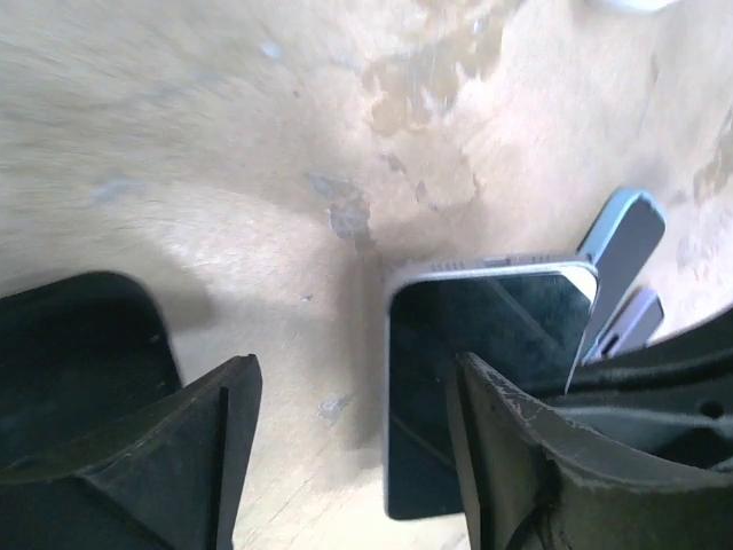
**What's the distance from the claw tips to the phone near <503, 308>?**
approximately 51 millimeters

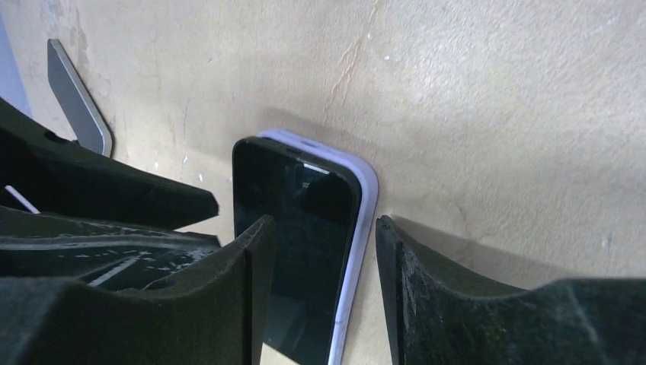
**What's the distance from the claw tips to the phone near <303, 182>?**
approximately 21 millimeters

